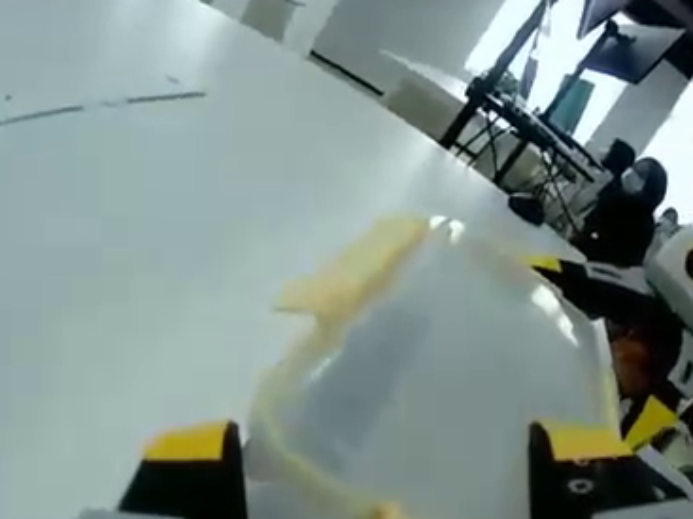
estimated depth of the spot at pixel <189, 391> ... 0.165 metres
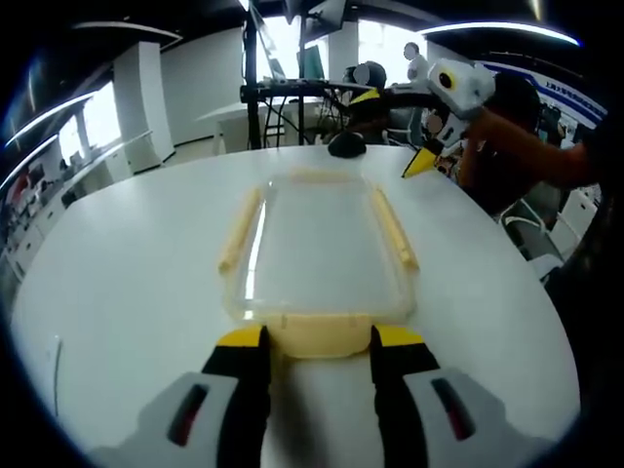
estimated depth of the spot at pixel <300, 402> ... 0.086 metres
